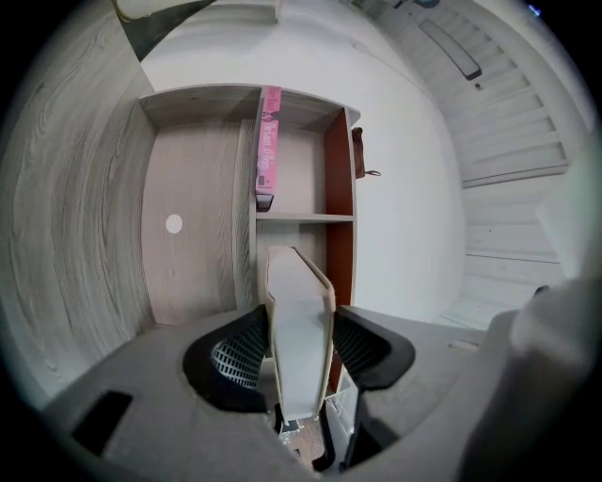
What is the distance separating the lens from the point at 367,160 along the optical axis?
478mm

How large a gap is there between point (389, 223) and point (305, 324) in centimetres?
56.4

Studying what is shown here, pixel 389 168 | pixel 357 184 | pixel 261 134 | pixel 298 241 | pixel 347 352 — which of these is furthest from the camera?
pixel 389 168

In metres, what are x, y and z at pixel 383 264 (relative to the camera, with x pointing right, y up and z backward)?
(0.324, -0.101, -0.515)

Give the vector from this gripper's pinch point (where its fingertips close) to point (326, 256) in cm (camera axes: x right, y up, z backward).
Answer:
(6.9, -0.1, -31.5)

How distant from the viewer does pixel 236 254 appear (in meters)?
0.35

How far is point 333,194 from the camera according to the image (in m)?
0.38

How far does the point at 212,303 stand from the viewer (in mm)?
334

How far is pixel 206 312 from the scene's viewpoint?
1.081ft

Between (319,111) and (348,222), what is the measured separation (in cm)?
31.7

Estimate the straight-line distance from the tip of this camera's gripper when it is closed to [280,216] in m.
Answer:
0.18

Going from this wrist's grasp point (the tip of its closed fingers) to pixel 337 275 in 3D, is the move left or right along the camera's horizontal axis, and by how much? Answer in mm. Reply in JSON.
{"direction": "right", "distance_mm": 88}

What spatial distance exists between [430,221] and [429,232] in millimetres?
64

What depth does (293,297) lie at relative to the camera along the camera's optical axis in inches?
3.82

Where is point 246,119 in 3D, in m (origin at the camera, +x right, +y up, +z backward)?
(-0.159, 0.349, -0.328)

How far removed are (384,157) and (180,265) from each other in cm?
81.7

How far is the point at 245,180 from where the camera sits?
13.65 inches

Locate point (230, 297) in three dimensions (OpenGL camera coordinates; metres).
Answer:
(-0.193, -0.162, -0.349)

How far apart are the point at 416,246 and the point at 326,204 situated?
53.2 cm

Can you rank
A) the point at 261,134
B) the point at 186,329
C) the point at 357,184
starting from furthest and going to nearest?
1. the point at 357,184
2. the point at 261,134
3. the point at 186,329

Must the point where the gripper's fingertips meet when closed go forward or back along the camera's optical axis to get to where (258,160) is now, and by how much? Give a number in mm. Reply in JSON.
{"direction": "forward", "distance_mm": 99}

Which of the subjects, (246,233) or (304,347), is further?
(246,233)

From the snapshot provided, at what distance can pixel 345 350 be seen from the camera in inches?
3.54

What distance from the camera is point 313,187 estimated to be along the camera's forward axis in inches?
16.13

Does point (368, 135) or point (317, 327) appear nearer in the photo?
point (317, 327)

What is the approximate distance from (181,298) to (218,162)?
1.286 feet

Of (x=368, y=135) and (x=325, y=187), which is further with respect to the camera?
(x=368, y=135)
